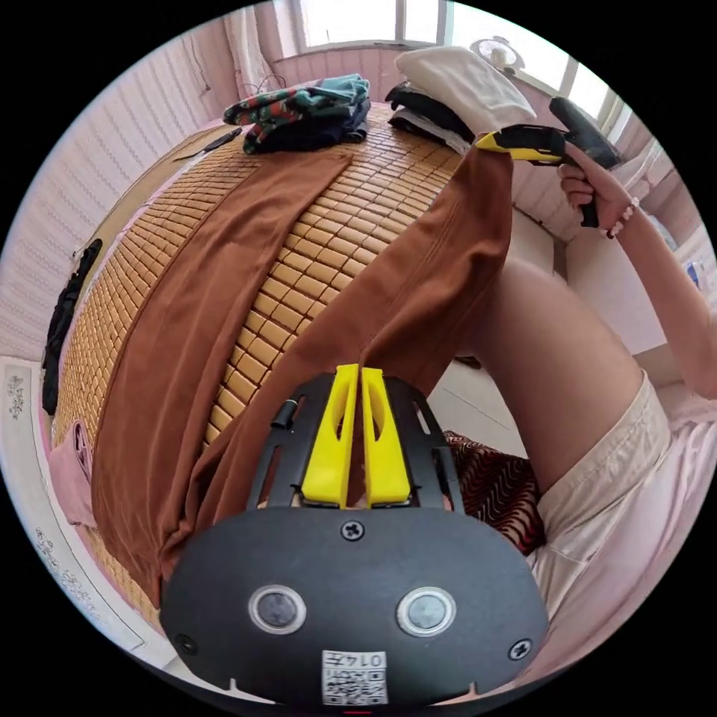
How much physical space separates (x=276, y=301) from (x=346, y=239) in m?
0.128

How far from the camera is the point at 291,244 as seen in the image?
260 millimetres

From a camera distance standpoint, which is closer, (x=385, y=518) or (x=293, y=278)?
(x=385, y=518)

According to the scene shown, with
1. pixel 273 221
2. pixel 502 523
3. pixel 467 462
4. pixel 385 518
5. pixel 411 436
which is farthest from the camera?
pixel 467 462

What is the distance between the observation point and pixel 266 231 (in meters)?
0.264

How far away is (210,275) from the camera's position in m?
0.257

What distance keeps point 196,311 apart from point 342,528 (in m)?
0.334

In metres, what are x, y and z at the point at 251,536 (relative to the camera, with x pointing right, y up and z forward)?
(-0.030, -0.046, 0.041)

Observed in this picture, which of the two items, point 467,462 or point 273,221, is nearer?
point 273,221

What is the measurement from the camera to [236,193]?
306mm

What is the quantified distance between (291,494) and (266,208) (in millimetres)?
408

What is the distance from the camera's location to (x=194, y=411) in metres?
0.202

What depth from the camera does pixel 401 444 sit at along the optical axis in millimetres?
76

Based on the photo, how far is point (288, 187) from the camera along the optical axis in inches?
11.62

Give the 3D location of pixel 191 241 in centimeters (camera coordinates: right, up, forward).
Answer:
(-33.3, 24.2, 28.4)

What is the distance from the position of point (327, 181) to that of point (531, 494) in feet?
1.953

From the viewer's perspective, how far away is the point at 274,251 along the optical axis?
9.93 inches

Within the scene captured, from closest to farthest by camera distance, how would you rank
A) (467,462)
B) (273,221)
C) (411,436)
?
(411,436), (273,221), (467,462)

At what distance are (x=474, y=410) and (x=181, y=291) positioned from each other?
91.8 centimetres

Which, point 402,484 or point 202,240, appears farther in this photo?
point 202,240

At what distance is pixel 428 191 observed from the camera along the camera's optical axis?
289mm

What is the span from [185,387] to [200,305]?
0.396 feet

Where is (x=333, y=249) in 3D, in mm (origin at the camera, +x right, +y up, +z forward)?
(-39, 155, 257)
